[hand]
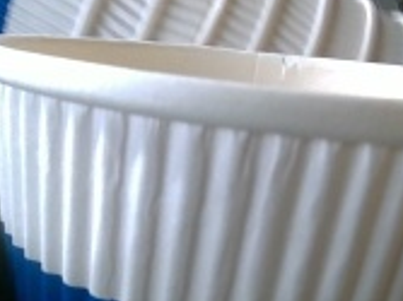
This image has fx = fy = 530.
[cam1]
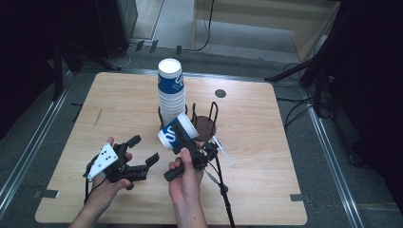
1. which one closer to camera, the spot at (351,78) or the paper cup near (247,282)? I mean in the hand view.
paper cup near (247,282)
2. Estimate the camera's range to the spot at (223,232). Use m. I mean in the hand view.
0.053
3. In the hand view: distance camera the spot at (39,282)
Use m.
0.065
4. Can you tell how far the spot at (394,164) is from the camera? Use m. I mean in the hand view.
0.052
